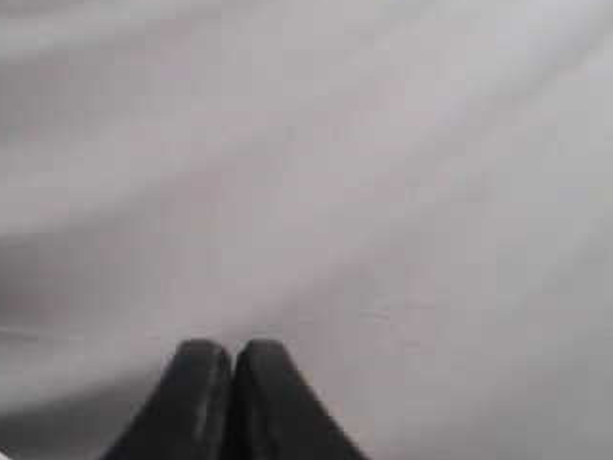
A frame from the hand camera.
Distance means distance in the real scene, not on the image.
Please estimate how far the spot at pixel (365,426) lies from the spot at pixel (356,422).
Roughly 10 mm.
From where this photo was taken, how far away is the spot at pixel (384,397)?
Roughly 924 mm.
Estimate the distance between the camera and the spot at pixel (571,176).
Roughly 835 mm.
